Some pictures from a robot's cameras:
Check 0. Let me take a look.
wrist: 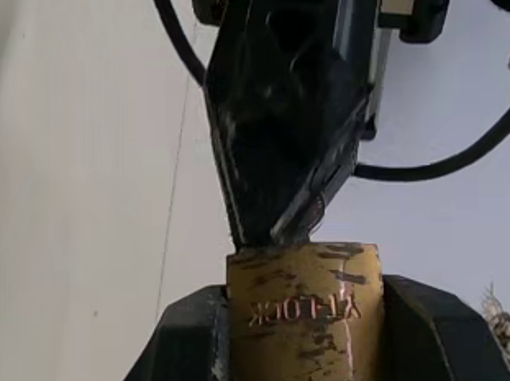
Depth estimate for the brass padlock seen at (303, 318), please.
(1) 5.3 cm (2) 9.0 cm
(2)
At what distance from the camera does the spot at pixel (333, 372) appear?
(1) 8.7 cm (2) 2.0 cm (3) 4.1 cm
(1)
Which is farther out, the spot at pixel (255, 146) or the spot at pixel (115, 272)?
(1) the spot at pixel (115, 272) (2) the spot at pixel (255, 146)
(1)
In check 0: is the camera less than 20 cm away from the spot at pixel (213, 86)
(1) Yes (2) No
(1)
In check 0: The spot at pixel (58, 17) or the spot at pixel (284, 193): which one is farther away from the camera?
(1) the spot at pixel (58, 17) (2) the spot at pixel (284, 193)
(1)
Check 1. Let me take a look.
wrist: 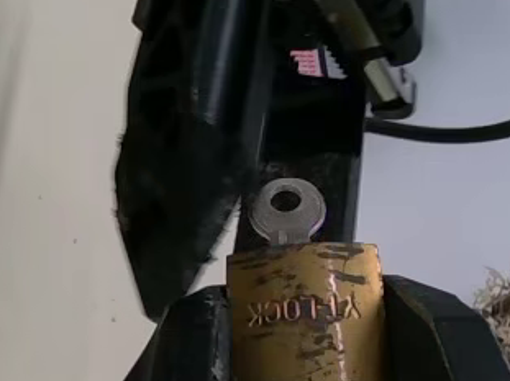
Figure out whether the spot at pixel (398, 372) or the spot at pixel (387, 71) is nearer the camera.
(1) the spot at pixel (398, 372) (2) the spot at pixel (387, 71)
(1)
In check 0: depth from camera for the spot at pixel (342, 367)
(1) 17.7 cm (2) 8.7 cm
(2)
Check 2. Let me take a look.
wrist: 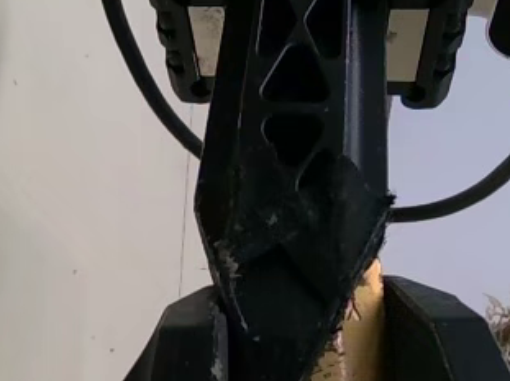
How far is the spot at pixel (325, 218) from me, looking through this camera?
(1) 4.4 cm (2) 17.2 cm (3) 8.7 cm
(3)
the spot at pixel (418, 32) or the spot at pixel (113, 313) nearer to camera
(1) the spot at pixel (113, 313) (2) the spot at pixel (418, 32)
(2)
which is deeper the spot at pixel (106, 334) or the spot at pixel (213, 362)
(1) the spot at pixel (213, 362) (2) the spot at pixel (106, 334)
(2)
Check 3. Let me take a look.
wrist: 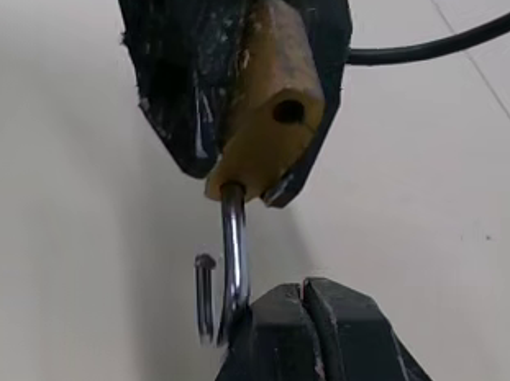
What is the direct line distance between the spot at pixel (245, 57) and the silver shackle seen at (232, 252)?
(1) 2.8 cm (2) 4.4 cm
(1)
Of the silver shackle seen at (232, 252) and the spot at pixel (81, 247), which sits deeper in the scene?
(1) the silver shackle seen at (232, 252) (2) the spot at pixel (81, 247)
(2)
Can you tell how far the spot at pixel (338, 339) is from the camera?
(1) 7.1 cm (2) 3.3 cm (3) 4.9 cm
(1)
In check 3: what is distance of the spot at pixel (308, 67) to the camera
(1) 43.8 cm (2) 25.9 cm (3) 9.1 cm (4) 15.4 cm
(3)
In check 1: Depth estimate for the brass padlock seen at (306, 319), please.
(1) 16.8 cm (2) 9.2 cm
(2)
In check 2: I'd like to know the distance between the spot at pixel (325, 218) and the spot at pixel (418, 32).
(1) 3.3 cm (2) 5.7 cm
(2)
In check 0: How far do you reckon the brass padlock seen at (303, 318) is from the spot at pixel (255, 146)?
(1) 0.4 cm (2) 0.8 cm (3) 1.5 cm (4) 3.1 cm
(4)
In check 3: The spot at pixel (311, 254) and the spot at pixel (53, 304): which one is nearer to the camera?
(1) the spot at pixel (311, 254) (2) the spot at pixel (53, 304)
(2)
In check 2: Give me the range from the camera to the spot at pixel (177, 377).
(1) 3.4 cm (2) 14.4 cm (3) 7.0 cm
(3)
